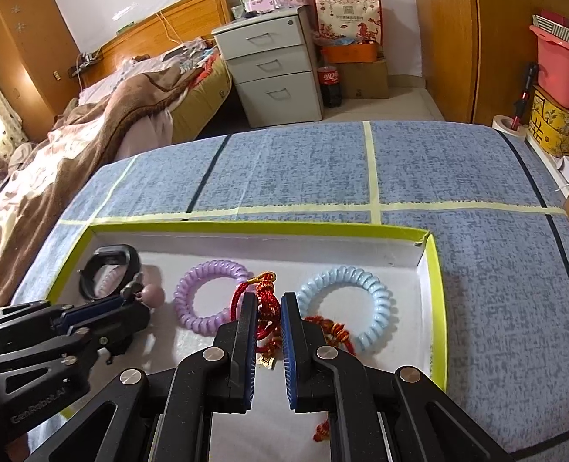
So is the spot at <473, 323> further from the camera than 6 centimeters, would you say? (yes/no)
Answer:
Yes.
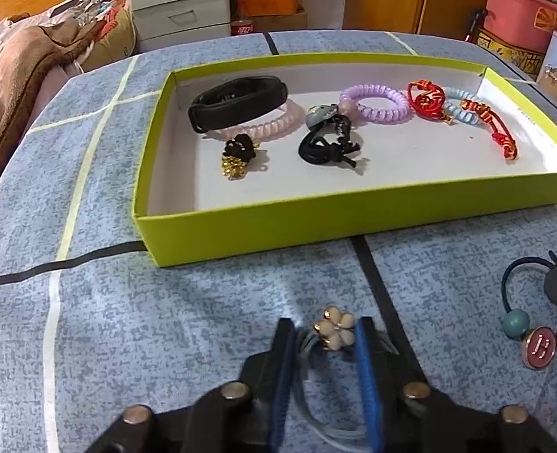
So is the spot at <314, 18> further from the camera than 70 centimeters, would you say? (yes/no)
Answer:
Yes.
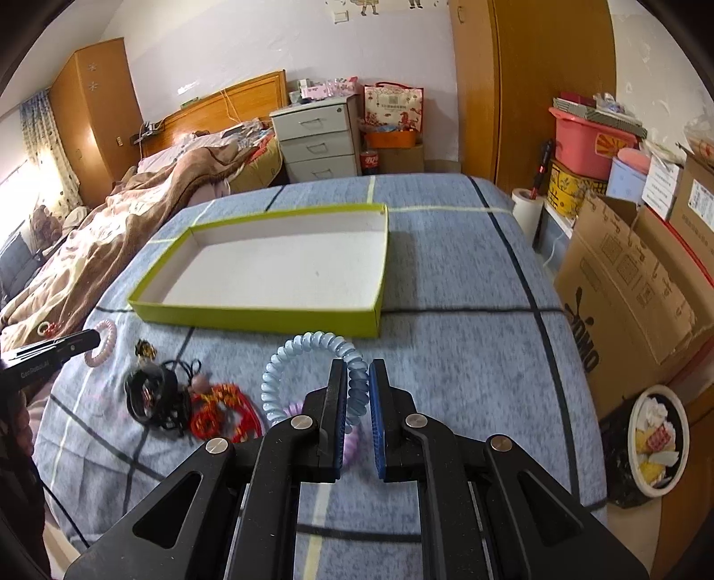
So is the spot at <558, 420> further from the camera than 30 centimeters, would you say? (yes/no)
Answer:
No.
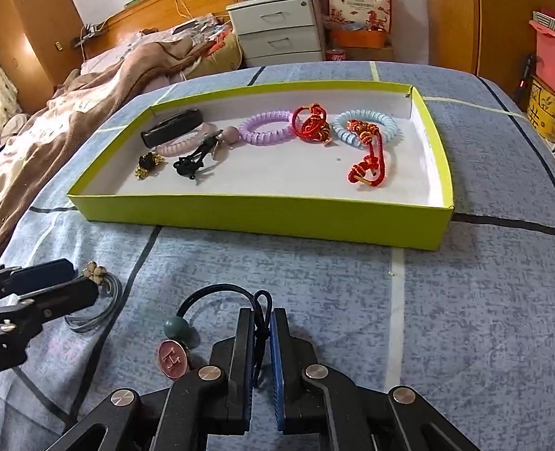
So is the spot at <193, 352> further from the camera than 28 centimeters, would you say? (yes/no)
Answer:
No.
